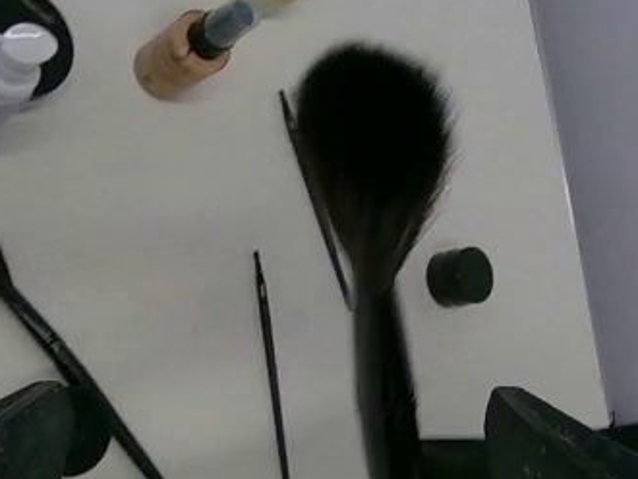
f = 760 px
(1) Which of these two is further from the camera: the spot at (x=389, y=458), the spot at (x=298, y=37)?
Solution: The spot at (x=298, y=37) is deeper.
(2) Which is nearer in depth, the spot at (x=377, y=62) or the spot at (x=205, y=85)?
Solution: The spot at (x=377, y=62) is nearer the lens.
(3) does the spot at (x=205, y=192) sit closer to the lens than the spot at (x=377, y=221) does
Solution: No
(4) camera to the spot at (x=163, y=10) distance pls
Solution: Estimated at 0.480 m.
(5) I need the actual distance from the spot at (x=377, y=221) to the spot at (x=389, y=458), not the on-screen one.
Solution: Estimated: 0.079 m.
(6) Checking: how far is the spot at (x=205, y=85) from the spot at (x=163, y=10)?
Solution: Just about 0.051 m.
